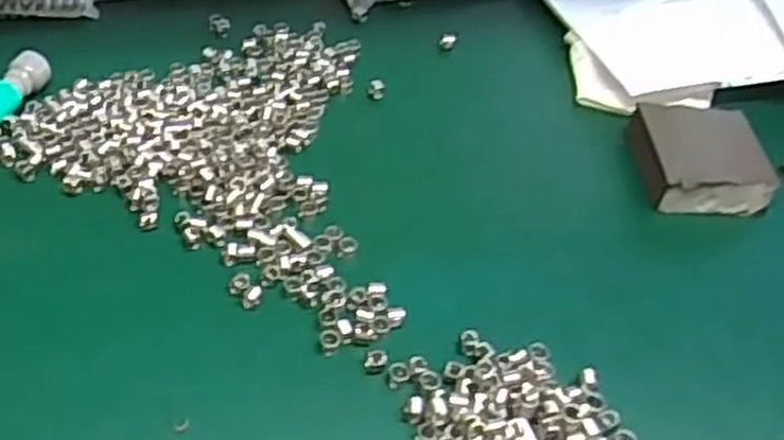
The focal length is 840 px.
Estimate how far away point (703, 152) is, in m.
0.53
